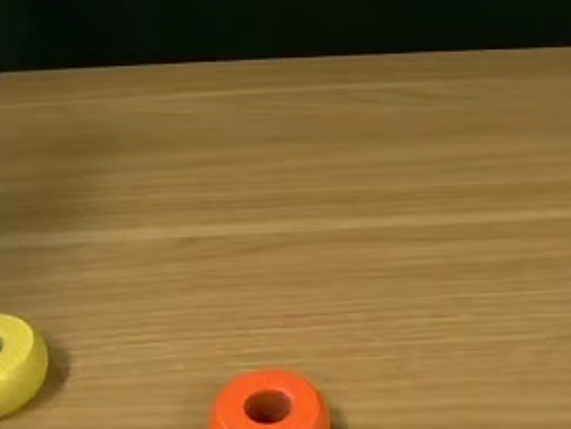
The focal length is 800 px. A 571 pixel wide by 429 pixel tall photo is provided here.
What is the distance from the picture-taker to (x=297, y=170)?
0.469m

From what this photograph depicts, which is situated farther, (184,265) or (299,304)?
(184,265)

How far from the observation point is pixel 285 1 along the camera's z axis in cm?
67.1

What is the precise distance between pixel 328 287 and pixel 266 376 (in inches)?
3.41

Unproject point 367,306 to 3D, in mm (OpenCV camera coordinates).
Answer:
(37, 42, 361)

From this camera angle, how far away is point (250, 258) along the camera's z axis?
39.5 cm

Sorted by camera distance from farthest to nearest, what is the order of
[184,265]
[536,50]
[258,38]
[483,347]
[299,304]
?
[258,38] > [536,50] > [184,265] > [299,304] > [483,347]

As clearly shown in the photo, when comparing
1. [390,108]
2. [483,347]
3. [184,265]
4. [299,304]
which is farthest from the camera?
[390,108]

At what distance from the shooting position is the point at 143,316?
0.359 meters

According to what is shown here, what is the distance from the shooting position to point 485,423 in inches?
11.77

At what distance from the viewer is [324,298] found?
367 mm

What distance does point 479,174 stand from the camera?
460 millimetres

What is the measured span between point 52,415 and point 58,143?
242 millimetres

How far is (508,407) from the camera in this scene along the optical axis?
30.6cm

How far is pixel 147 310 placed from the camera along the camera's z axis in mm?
363

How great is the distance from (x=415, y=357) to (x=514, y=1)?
0.427 metres

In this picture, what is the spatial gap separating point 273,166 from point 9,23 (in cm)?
33.5

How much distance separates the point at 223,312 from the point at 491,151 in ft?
0.688

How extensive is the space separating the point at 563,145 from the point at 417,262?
157mm

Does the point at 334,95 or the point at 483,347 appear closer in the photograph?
the point at 483,347

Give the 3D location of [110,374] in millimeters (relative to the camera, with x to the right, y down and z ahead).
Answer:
(-73, 66, 327)

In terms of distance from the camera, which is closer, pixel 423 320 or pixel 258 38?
pixel 423 320

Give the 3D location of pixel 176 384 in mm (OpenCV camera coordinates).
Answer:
(-44, 69, 321)
